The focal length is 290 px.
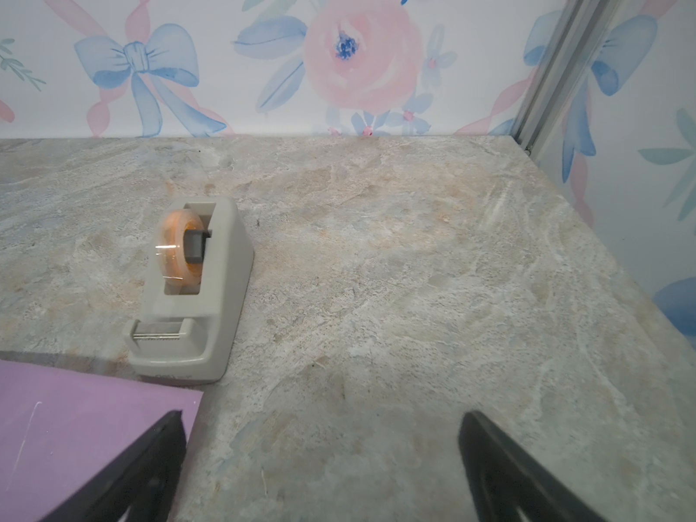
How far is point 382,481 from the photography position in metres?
0.155

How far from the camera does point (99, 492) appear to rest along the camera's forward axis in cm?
6.2

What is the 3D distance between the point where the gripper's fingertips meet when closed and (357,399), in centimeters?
9.2

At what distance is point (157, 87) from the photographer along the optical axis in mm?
362

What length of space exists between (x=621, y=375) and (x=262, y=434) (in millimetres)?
228

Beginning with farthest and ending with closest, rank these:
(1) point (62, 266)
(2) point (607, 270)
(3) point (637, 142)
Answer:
1. (3) point (637, 142)
2. (2) point (607, 270)
3. (1) point (62, 266)

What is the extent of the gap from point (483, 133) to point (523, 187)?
15.1 cm

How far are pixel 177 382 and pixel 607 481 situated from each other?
0.243 metres

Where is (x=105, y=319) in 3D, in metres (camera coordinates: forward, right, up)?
(0.199, -0.176, -0.040)

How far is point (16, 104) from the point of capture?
0.353 m

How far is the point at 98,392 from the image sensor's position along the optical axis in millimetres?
167

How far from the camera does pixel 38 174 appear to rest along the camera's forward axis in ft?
0.997

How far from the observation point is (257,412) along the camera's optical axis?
170 millimetres

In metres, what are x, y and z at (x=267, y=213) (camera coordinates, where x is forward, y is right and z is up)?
(0.283, -0.081, 0.044)

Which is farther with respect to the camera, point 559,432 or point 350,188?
point 350,188

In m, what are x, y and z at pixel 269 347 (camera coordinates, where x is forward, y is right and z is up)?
(0.195, -0.054, -0.055)

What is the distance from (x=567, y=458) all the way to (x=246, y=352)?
0.634 feet

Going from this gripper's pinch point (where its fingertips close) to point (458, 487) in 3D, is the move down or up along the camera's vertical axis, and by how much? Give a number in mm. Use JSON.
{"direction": "down", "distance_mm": 59}

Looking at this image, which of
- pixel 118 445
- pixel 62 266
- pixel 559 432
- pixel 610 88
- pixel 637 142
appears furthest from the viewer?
pixel 610 88

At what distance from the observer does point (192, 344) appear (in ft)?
0.507

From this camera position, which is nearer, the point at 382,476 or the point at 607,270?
the point at 382,476

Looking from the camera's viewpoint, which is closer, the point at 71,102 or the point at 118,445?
the point at 118,445

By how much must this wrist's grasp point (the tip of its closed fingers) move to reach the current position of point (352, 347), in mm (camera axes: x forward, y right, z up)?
(107, 11, -5)

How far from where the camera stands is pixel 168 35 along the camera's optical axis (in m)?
0.329

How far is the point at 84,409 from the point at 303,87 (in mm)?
382

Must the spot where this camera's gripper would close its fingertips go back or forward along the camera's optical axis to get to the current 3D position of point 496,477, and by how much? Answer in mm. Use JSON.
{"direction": "back", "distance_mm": 21}

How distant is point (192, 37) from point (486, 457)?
44.9cm
